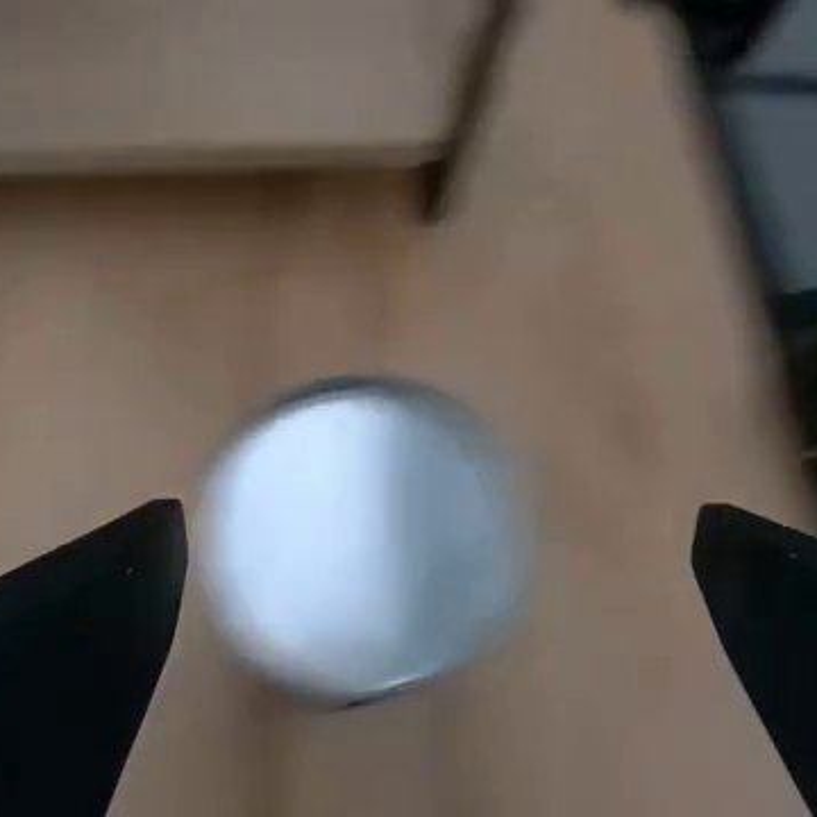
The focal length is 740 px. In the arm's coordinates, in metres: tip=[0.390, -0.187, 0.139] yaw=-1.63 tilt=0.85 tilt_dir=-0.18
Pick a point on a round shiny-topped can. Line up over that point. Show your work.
Round shiny-topped can: at (355, 538)
Where the gripper would land: (411, 608)
Gap right in the picture ≈ -0.011 m
Gap up in the picture ≈ 0.013 m
Picture right, in the arm's axes = (cos(yaw), sin(yaw)) = (cos(-1.63), sin(-1.63)) = (-0.059, -0.998)
Picture up, in the arm's axes = (-sin(yaw), cos(yaw)) = (0.998, -0.059)
Move = gap right · picture right + gap up · picture up = -0.011 · (-0.059, -0.998) + 0.013 · (0.998, -0.059) = (0.014, 0.010) m
New position = tip + move = (0.390, -0.187) + (0.014, 0.010) = (0.404, -0.177) m
Length of the move = √(0.014² + 0.010²) = 0.017 m
Lined up to begin with (within 0.02 m)? 0.017 < 0.02, so yes
